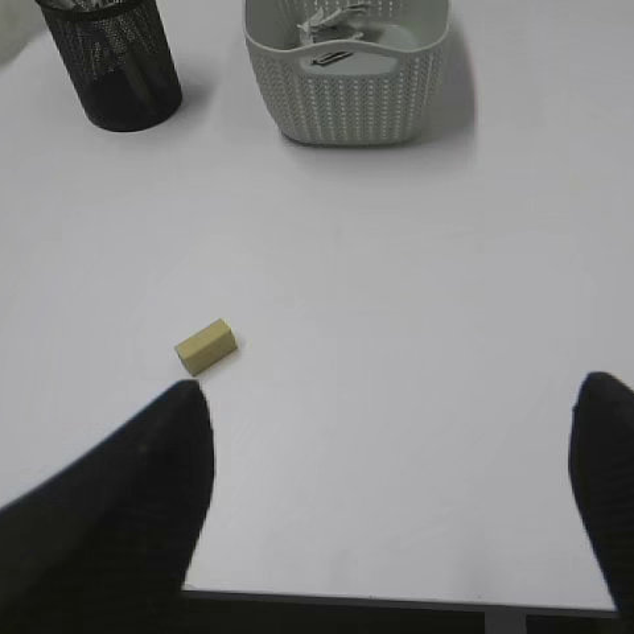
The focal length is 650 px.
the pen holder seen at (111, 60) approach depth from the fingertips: 40.3 centimetres
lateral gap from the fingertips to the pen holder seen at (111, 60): 19.7 centimetres to the left
